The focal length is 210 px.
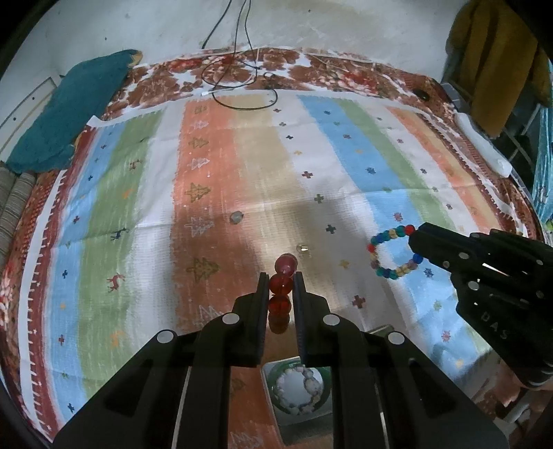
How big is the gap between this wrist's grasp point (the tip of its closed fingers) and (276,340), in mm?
136

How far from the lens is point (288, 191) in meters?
0.34

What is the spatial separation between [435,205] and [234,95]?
580 mm

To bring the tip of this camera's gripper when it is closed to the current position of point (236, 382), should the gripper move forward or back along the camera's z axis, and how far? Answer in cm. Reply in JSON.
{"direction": "forward", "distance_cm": 5.8}

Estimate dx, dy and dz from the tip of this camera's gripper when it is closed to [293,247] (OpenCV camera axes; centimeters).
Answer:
(1.9, -0.8, 16.3)

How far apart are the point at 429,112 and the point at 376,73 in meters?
0.30

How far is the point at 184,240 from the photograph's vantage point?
0.28 m

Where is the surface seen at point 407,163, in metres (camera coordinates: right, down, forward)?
(0.313, -0.160, 0.438)

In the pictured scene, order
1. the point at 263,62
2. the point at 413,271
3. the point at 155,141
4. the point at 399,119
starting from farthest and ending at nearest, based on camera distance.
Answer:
1. the point at 263,62
2. the point at 399,119
3. the point at 155,141
4. the point at 413,271

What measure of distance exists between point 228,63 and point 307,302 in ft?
2.77

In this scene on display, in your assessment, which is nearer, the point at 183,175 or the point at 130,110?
the point at 183,175

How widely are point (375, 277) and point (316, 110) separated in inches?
17.70

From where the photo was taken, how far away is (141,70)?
53.5cm

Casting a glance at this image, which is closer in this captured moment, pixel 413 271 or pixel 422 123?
pixel 413 271

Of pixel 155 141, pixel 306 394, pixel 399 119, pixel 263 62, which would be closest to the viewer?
pixel 306 394

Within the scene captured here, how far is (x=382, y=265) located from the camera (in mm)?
287

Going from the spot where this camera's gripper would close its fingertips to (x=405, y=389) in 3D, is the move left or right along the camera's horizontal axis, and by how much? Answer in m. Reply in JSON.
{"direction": "right", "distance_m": 0.036}

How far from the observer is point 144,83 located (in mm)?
512

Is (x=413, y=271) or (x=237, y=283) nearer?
(x=237, y=283)

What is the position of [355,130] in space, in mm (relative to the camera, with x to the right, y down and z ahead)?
(192, -250, 477)

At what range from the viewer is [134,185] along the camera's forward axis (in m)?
0.32

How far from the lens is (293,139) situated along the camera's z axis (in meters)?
0.42

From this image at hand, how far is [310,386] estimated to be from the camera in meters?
0.19

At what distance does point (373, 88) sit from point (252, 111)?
56.1 centimetres

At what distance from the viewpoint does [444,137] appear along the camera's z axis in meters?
0.60

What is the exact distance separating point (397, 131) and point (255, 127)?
424mm

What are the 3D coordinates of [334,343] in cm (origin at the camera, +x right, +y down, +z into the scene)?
(1.9, 4.2, 6.7)
